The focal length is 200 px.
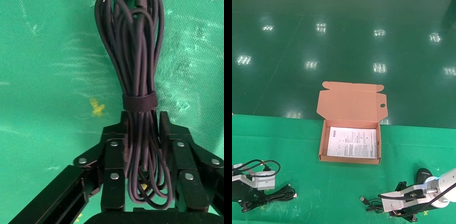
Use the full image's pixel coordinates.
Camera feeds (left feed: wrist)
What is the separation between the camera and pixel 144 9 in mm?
113

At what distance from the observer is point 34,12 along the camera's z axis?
0.142 m

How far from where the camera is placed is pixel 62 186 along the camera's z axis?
0.092 metres

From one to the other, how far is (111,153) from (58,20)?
3.79 inches

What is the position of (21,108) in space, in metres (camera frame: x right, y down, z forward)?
(-0.070, -0.003, 0.166)

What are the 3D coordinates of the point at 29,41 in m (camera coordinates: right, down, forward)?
(-0.057, -0.049, 0.149)

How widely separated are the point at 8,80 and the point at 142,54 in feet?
0.337

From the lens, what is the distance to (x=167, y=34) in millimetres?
137

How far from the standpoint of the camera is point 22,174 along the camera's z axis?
18.8 cm

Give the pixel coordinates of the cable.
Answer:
(135, 56)

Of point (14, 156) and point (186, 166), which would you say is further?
point (14, 156)

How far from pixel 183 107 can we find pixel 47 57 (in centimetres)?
10.8

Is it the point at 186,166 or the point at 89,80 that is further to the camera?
the point at 89,80

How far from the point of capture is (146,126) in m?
0.140

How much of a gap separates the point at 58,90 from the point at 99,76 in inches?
1.31

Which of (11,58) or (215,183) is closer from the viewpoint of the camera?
(215,183)

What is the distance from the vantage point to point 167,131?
129 millimetres

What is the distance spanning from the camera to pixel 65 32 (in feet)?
0.472
